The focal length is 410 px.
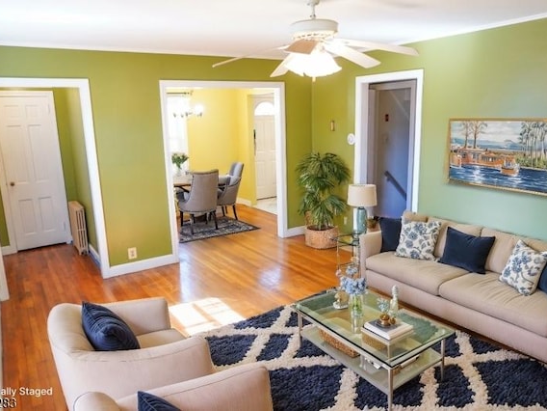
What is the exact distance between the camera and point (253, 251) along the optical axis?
564 centimetres

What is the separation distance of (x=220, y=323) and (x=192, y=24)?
8.38 ft

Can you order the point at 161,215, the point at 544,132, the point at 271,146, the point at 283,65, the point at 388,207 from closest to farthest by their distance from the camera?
1. the point at 283,65
2. the point at 544,132
3. the point at 161,215
4. the point at 388,207
5. the point at 271,146

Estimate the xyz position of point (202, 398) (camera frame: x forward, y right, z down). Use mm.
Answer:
(1643, -286, 781)

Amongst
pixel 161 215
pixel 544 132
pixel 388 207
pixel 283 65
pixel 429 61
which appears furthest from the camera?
pixel 388 207

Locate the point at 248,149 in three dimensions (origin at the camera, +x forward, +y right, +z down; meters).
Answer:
(8.44, -0.51, -1.17)

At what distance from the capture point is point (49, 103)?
580 centimetres

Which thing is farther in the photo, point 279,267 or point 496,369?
point 279,267

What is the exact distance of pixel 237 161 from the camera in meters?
8.74

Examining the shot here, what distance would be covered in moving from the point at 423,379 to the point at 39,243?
558 cm

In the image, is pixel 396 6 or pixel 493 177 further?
pixel 493 177

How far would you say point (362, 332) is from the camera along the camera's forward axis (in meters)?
2.69

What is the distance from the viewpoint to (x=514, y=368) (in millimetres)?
2852

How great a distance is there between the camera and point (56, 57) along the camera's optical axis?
415cm

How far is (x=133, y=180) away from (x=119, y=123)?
0.67m

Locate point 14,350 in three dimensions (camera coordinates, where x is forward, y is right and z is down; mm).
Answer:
(3271, -2084, 1168)

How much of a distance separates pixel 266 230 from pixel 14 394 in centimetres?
435

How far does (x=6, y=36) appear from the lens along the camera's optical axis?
11.9ft

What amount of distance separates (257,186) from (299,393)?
647cm

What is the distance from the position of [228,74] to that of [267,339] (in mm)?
3427

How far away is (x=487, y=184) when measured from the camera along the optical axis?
3.89 metres

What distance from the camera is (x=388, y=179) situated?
614 centimetres

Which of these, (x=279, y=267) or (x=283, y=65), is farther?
(x=279, y=267)
